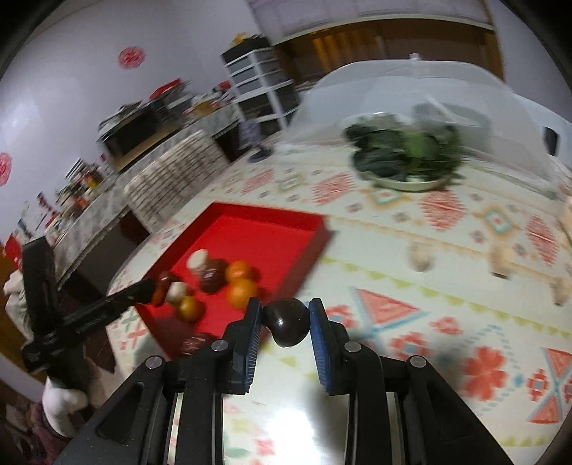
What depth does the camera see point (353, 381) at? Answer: Maybe 6 cm.
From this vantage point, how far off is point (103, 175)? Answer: Point (103, 175) sits about 103 cm away.
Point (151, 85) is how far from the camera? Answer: 122 cm from the camera.
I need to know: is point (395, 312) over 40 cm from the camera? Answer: No.
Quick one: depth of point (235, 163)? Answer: 61 cm from the camera.
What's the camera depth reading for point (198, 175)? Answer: Approximately 75 cm.
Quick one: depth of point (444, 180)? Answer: That's 27 cm.
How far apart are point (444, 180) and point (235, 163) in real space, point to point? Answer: Straight line: 54 cm.
